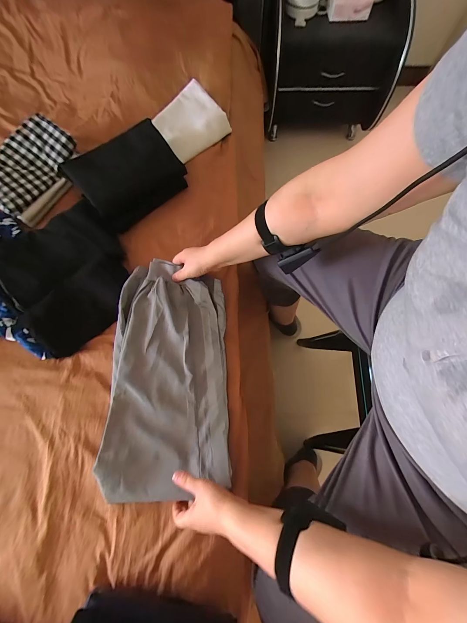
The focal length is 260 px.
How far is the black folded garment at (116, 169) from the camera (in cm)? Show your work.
Edge pixels: (87, 200), (167, 143)
Actual size: about 24.2 cm
Apparent size = sqrt((167 - 87)^2 + (200 - 143)^2) = 98 px
Depth = focal length * actual size / apparent size = 260 * 24.2 / 98 = 64.2 cm
